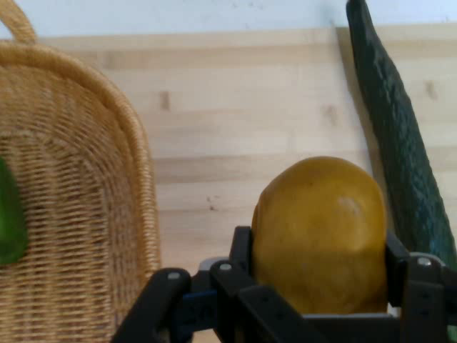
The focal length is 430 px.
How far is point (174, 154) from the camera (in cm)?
38.3
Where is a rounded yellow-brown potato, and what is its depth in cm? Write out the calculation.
Pixel: (319, 232)
Opposite edges: (253, 235), (385, 235)
Span in pixels = 385 − 253 = 132 px
True span ≈ 4.9 cm
Distance = focal length × true span / span in pixels = 430 × 4.9 / 132 = 16.0 cm
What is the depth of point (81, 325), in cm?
31.3
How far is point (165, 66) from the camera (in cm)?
42.5
